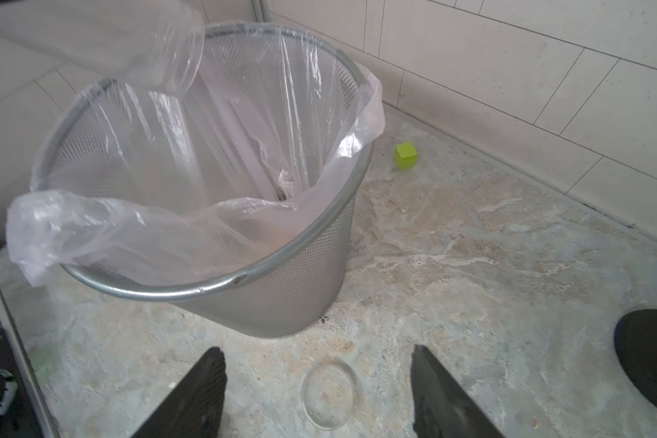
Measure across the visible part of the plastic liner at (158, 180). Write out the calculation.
Real span ≈ 26.2 cm
Edges: (7, 243), (381, 88)
Span in the image = √((381 - 7)² + (243 - 88)²) = 405 px
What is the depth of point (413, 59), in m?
0.53
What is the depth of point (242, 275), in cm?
16.4
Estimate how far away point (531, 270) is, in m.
0.43
